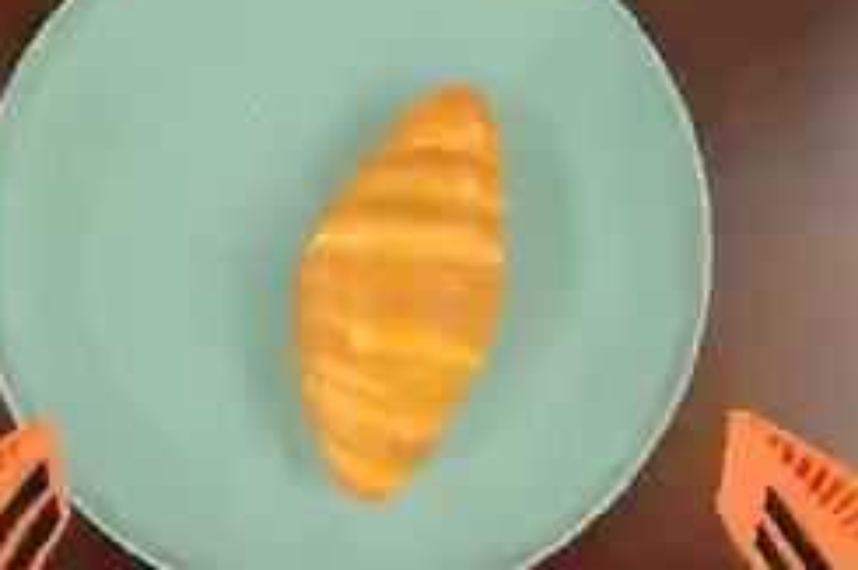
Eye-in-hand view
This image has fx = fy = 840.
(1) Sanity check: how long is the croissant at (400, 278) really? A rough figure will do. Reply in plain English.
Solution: 12 centimetres end to end.
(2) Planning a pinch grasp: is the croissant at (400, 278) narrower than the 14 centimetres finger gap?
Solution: Yes.
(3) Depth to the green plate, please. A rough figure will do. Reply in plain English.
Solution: About 30 centimetres.
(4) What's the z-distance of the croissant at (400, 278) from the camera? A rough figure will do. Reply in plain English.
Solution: Roughly 26 centimetres from the viewpoint.
